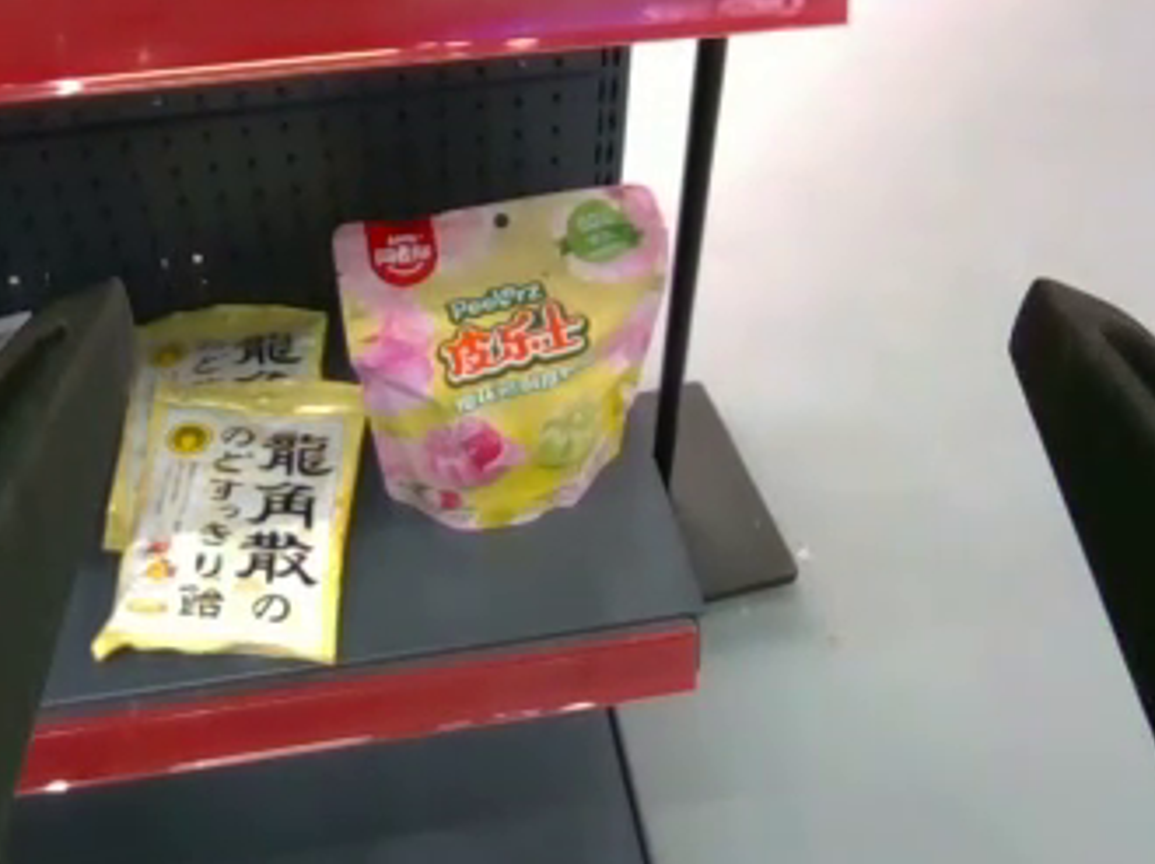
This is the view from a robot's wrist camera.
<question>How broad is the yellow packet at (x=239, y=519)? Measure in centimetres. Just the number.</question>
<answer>12</answer>
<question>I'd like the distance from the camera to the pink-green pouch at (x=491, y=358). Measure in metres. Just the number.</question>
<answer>0.62</answer>
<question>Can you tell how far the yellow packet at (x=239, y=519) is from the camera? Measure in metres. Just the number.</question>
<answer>0.67</answer>
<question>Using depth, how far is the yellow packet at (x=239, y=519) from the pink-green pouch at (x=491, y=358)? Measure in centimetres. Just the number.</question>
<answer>18</answer>
